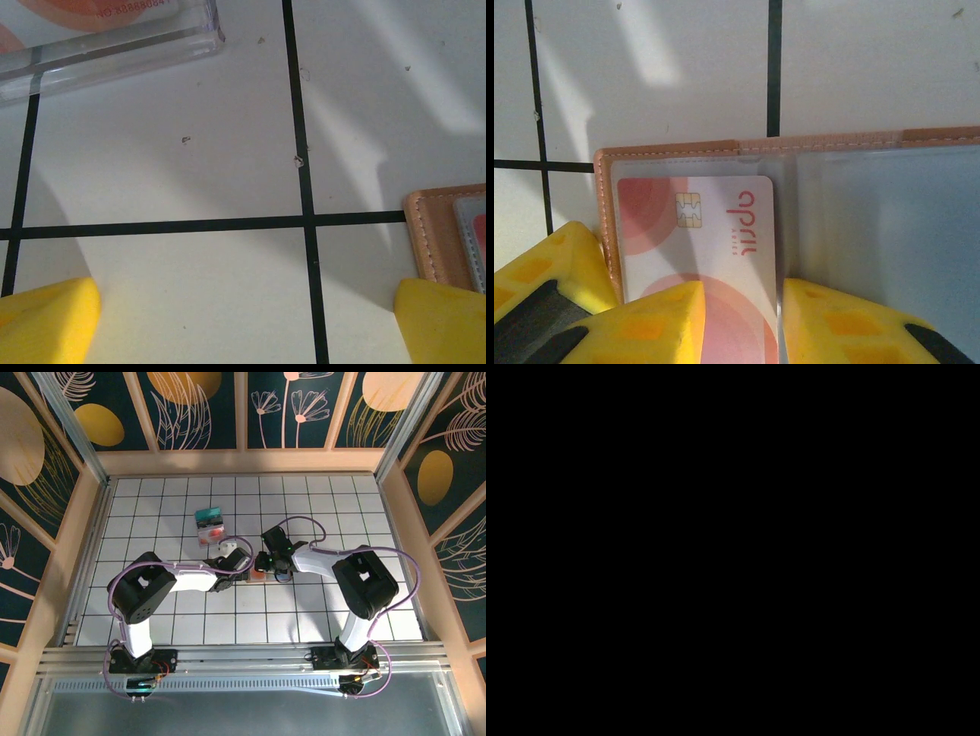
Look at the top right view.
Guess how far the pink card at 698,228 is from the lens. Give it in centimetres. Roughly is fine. 10 cm
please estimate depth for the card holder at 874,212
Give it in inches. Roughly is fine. 3 in
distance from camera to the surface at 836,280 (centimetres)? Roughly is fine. 9 cm
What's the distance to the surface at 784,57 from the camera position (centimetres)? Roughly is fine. 9 cm
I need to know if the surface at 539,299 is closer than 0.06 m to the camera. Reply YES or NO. NO
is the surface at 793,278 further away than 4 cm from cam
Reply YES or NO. YES
